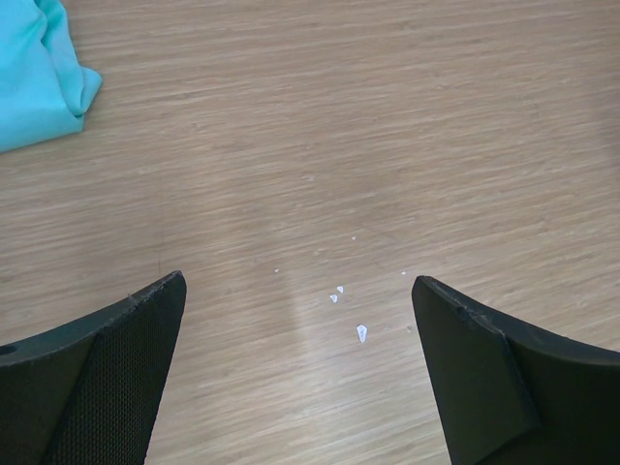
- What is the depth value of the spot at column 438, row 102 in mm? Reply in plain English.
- The range from the camera to the spot at column 438, row 102 is 416 millimetres.
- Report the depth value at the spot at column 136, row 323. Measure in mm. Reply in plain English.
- The camera is separated from the spot at column 136, row 323 by 104 millimetres.
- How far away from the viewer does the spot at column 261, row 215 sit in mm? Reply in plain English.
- From the look of it, the spot at column 261, row 215 is 361 millimetres from the camera.
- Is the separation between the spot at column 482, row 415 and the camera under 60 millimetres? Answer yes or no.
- no
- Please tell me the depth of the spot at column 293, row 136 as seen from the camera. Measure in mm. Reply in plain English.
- The range from the camera to the spot at column 293, row 136 is 382 millimetres.
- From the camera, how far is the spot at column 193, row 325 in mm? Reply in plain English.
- The range from the camera to the spot at column 193, row 325 is 332 millimetres.
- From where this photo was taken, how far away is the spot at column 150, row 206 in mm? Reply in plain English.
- In camera coordinates, the spot at column 150, row 206 has a depth of 346 millimetres.
